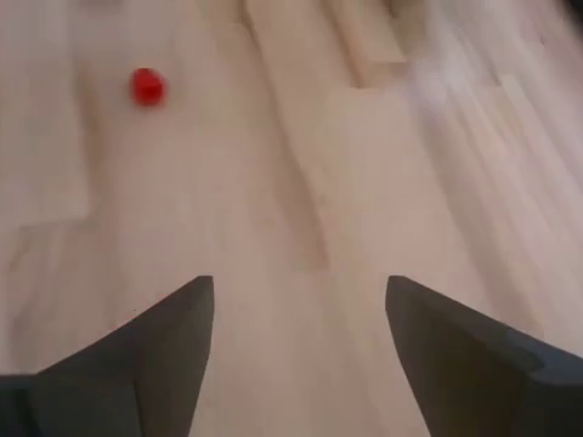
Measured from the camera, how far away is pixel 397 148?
0.31m

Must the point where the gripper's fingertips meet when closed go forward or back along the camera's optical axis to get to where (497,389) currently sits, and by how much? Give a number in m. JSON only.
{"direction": "back", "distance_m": 0.044}

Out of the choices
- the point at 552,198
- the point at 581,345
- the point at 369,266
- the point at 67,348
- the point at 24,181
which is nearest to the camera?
the point at 67,348

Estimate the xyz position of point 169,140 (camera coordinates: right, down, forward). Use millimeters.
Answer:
(-82, -53, 259)

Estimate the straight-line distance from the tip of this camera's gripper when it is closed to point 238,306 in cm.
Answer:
13.2

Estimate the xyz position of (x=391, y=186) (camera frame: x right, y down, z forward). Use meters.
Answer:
(0.075, -0.024, 0.299)

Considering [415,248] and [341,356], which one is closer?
[341,356]

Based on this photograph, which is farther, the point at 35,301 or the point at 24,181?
the point at 24,181

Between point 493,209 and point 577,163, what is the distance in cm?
11.9

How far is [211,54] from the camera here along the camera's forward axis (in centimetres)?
29.6

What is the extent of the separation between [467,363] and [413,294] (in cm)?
2.2

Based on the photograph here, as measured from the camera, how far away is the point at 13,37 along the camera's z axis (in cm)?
25.3

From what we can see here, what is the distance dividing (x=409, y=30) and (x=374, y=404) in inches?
12.75

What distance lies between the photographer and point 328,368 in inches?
9.21

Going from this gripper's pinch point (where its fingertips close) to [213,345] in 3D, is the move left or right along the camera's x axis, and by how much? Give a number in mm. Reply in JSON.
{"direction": "left", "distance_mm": 49}

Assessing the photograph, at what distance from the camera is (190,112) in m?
0.27

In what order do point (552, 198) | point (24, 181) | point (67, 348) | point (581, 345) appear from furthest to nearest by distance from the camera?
point (552, 198), point (581, 345), point (24, 181), point (67, 348)

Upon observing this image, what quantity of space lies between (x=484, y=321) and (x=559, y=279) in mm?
288

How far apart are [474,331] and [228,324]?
17.3 cm

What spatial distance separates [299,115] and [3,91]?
19.8cm

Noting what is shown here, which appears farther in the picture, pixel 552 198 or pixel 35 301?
pixel 552 198

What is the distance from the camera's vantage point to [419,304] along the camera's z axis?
3.49 inches

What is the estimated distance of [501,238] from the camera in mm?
310

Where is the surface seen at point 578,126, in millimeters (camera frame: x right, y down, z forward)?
(275, -88, 390)

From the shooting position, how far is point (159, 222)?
236 millimetres

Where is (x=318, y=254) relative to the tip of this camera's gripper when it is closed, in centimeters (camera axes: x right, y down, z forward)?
(1.3, 0.5, 15.0)

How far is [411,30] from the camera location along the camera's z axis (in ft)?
1.23
